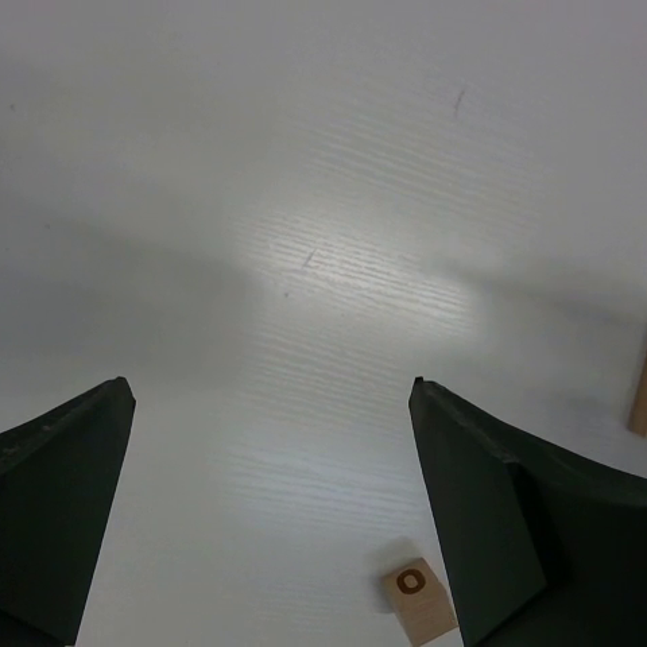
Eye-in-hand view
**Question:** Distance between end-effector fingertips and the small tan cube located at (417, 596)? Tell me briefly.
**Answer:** Approximately 22.3 cm.

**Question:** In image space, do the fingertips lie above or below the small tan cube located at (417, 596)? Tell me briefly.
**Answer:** The fingertips appear above the small tan cube located at (417, 596) in the picture.

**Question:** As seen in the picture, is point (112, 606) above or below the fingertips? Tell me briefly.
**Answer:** In the picture, point (112, 606) is below the fingertips.

